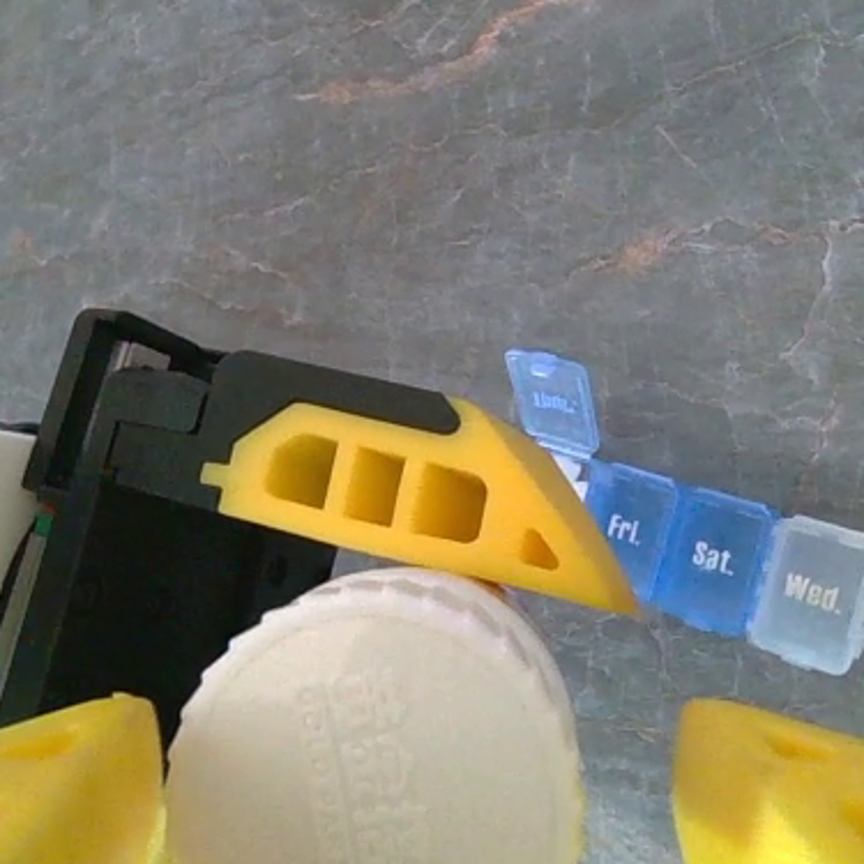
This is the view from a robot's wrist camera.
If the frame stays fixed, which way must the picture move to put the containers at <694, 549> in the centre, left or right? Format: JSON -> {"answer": "left"}
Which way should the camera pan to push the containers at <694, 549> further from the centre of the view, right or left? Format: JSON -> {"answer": "left"}
